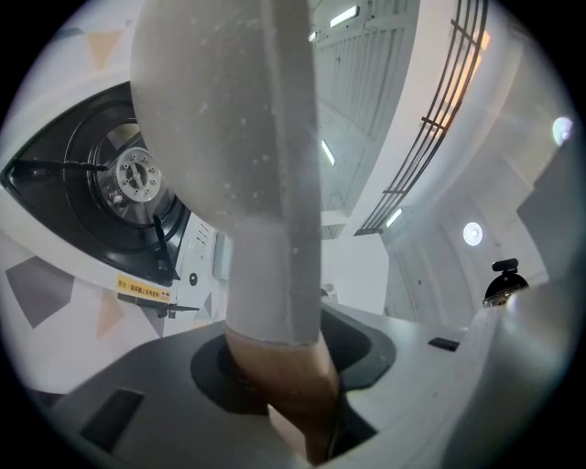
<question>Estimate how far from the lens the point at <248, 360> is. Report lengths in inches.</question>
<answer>Roughly 2.3 inches from the viewpoint.</answer>
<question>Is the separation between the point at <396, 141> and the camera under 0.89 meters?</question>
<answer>No.</answer>
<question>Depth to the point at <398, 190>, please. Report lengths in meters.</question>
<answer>Looks like 2.543 meters.</answer>
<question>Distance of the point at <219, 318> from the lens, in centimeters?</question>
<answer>Roughly 37.9 centimeters.</answer>
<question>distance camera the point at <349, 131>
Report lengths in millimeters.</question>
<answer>I'd estimate 2543 millimeters.</answer>
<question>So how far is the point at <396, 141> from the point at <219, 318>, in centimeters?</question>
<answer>They're about 251.4 centimeters apart.</answer>
